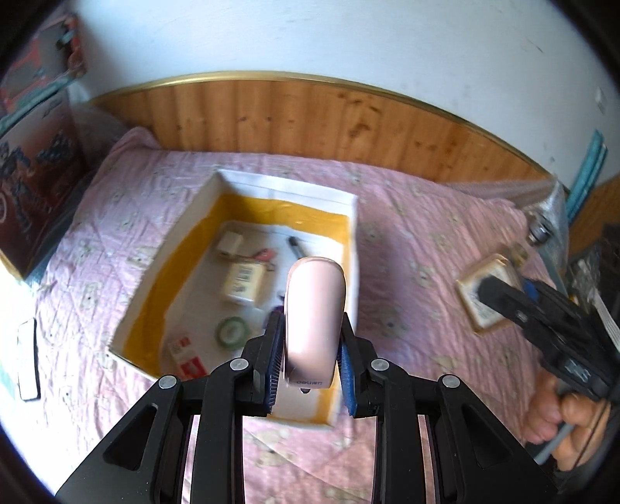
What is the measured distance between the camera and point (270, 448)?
0.223 meters

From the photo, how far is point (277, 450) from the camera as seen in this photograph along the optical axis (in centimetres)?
22.3

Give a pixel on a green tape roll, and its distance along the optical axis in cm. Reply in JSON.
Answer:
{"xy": [232, 331], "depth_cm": 31.1}

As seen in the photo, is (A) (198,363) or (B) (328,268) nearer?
(B) (328,268)

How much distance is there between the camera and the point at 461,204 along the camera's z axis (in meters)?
0.596

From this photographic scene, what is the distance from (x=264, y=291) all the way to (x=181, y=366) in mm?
168

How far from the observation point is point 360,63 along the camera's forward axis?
16.00 inches

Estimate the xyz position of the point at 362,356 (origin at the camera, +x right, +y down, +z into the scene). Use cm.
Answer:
(2.2, 3.8, 8.6)

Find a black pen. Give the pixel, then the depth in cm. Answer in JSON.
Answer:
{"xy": [296, 246], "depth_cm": 40.7}

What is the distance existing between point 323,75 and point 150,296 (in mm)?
559

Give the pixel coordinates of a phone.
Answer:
(28, 357)

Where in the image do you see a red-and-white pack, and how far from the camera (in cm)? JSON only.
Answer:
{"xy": [186, 354], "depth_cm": 26.9}

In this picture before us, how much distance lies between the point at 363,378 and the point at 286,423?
0.127 meters

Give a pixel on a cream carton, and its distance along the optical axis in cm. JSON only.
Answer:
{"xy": [243, 283], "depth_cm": 33.4}

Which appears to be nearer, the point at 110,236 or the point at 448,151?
the point at 110,236

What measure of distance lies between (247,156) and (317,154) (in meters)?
0.189

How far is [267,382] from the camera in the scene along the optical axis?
7.4cm

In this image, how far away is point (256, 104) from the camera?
0.498 m

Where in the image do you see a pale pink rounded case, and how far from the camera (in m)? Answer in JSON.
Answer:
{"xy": [314, 321], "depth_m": 0.091}

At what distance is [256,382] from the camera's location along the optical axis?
73 millimetres

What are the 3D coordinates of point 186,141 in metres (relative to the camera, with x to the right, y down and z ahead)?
(-0.348, -0.334, 0.570)

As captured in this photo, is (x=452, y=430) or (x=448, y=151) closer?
(x=452, y=430)

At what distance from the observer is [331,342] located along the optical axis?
0.302 feet
